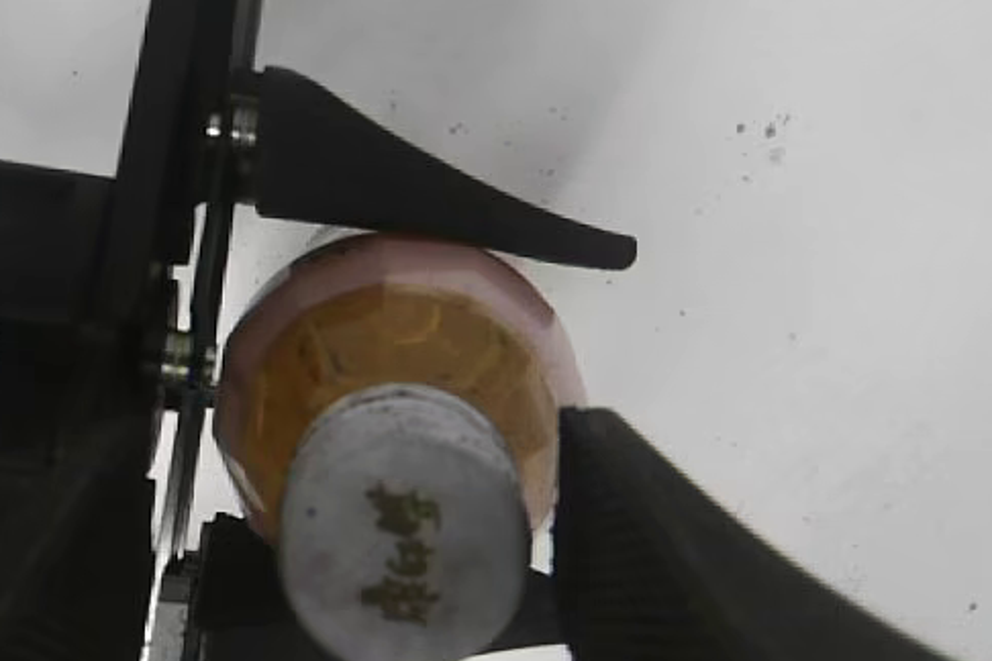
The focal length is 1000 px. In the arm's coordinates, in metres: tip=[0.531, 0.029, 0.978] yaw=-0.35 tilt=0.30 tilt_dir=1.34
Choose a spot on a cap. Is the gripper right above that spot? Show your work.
Cap: pixel (405, 531)
Spot straight below the gripper: (356, 488)
Gap right in the image ≈ 0.006 m
Gap up in the image ≈ -0.003 m
Image right, in the arm's axes = (cos(yaw), sin(yaw)) = (cos(-0.35), sin(-0.35)) = (0.939, -0.343)
Image up, in the arm's axes = (-sin(yaw), cos(yaw)) = (0.343, 0.939)
Move = gap right × image right + gap up × image up = 0.006 × (0.939, -0.343) + (-0.003) × (0.343, 0.939) = (0.005, -0.005) m
Target = tip + move = (0.531, 0.029) + (0.005, -0.005) = (0.536, 0.024) m
Distance to move = √(0.005² + (-0.005)²) = 0.007 m
Lined up (within 0.02 m)? 0.007 < 0.02, so yes
